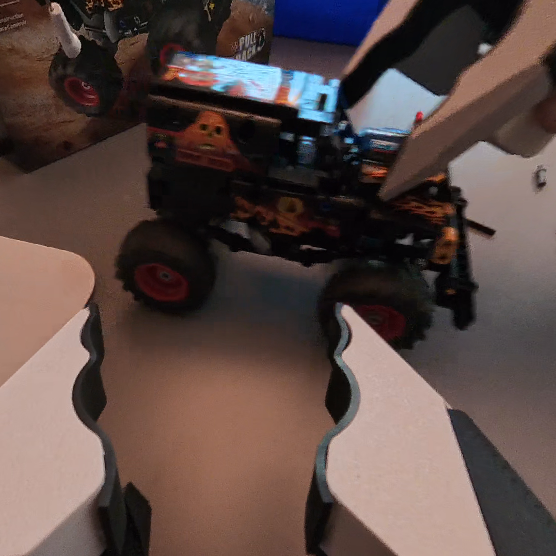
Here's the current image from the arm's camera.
1. For this image, determine the depth of the surface at 170,322. [cm]
24.1 cm
2. For this image, determine the depth of the surface at 325,13. [cm]
48.0 cm
3. For this image, determine the depth of the surface at 370,135. [cm]
22.0 cm
4. For this image, determine the depth of the surface at 266,281. [cm]
27.2 cm
5. For this image, determine the depth of the surface at 421,51. [cm]
23.2 cm
6. For this image, determine the depth of the surface at 360,475. [cm]
7.2 cm
7. Compute the depth of the surface at 185,350 in camera coordinates. [cm]
22.9 cm
